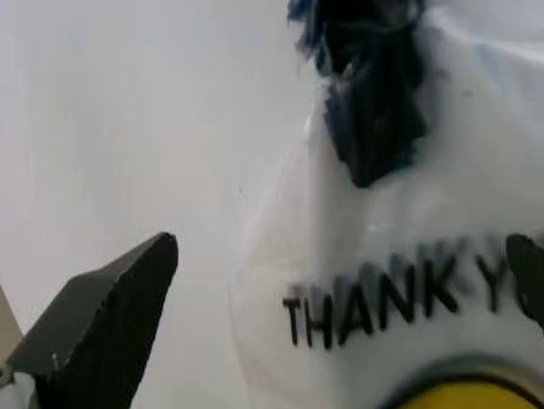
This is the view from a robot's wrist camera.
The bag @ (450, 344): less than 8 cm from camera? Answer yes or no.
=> no
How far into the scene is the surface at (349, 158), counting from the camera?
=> 20.3 cm
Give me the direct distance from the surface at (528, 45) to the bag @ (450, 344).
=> 10.9 cm
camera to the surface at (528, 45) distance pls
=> 15.3 cm
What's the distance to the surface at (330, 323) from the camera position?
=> 22.6 cm
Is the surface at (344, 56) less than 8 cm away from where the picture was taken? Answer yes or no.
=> no
